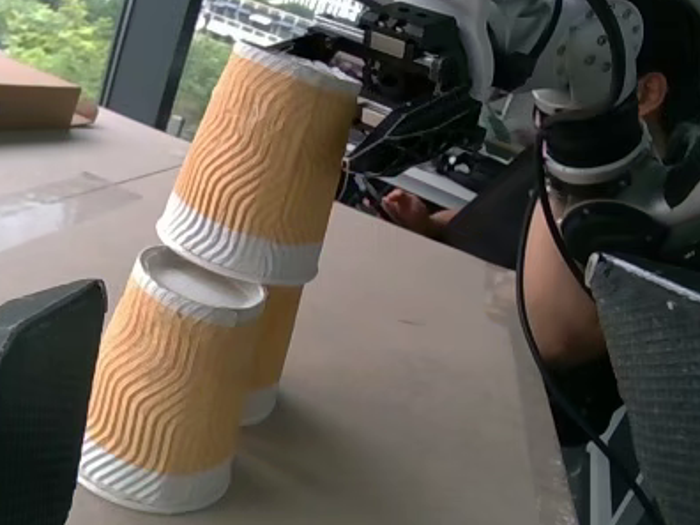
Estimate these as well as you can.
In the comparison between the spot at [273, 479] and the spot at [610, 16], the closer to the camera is the spot at [273, 479].
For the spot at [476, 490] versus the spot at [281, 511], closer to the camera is the spot at [281, 511].
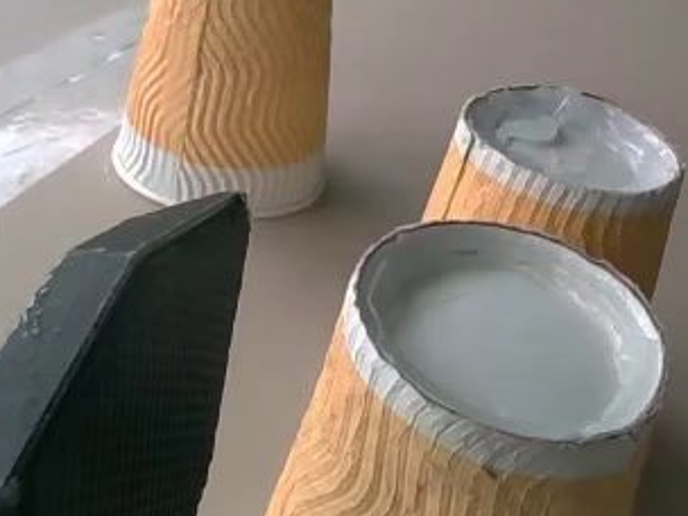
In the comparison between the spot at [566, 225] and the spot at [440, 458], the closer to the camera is the spot at [440, 458].
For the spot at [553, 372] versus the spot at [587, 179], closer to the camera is the spot at [553, 372].
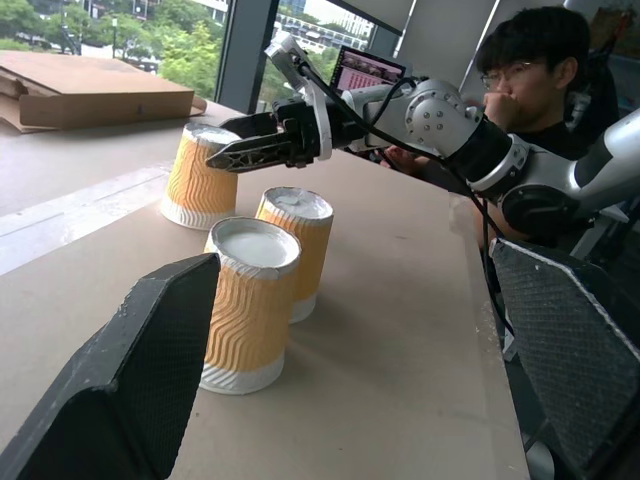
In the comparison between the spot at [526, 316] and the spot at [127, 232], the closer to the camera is the spot at [526, 316].
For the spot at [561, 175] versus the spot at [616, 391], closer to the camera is the spot at [616, 391].
